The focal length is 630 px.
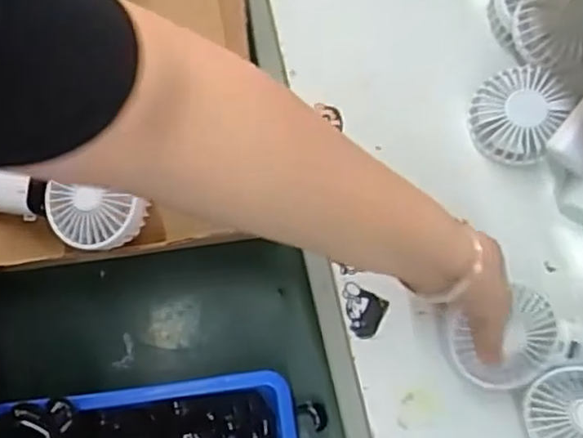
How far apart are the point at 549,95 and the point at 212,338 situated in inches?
14.35

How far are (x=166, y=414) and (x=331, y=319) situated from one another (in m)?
0.171

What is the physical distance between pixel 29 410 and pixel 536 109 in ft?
1.612

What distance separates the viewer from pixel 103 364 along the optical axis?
0.554 metres

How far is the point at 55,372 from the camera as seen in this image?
0.538 meters

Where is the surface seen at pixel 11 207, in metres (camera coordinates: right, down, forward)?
(-0.249, -0.010, 0.535)

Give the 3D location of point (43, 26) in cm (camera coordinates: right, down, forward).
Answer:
(-10.6, -8.2, 25.7)

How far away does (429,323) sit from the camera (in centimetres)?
57.3

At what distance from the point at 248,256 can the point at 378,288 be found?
120mm

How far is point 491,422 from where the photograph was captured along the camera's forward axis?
1.795 feet

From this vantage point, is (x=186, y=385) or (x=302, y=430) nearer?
(x=186, y=385)

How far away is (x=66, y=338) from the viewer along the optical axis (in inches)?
21.53

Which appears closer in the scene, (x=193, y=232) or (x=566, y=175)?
(x=193, y=232)

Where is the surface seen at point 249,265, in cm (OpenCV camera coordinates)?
(-4.1, 4.4, 59.3)

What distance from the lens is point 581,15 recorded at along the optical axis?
574 millimetres

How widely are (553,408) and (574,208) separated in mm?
182

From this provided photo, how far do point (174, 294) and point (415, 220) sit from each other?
26.1 centimetres

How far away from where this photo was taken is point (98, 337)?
557mm

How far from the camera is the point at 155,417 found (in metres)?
0.507

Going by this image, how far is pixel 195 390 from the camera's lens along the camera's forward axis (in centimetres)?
51.3

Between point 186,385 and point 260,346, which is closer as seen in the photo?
point 186,385
